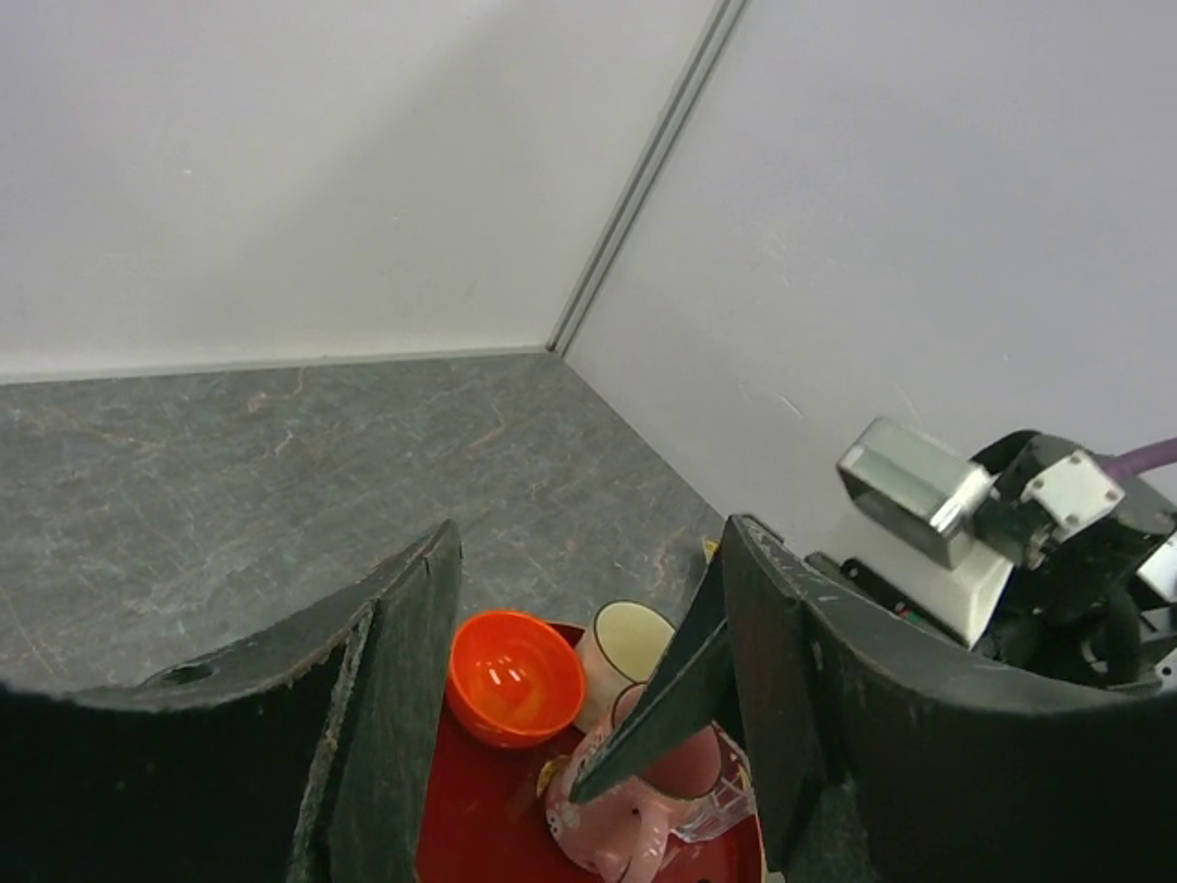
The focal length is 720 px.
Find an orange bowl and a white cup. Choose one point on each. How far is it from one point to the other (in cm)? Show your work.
Orange bowl: at (517, 676), depth ≈ 57.5 cm
White cup: at (622, 644), depth ≈ 58.4 cm
Difference across the image ≈ 8.7 cm
Depth difference = 58.4 - 57.5 = 0.9 cm
Distance = √(difference across the image² + depth difference²) = √(8.7² + 0.9²) = 8.7 cm
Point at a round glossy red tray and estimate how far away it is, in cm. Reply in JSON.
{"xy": [484, 832], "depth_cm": 49.8}
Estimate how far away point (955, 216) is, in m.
0.79
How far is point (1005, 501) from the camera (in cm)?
21.0
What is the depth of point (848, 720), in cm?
7.4
